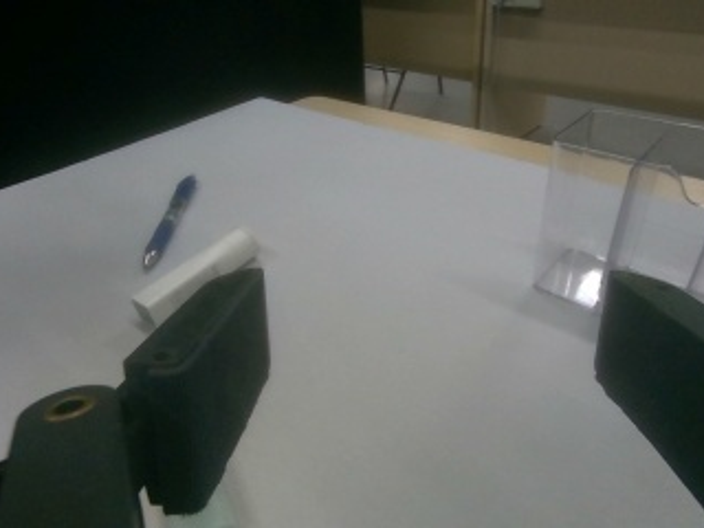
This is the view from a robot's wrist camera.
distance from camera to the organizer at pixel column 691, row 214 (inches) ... 8.3
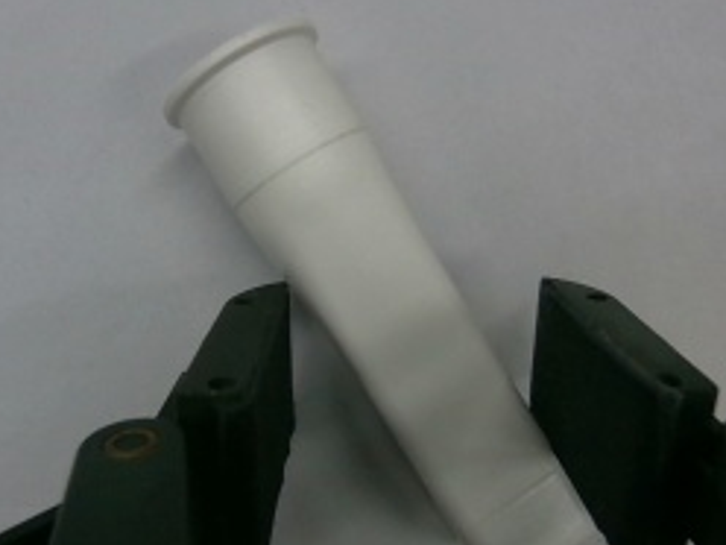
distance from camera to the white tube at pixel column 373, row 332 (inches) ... 3.6
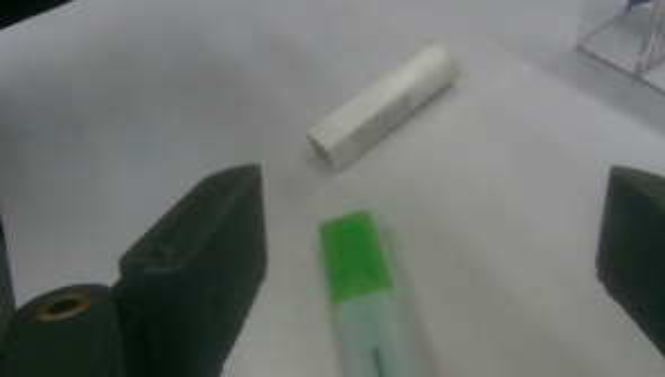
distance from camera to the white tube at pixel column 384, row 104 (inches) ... 9.7
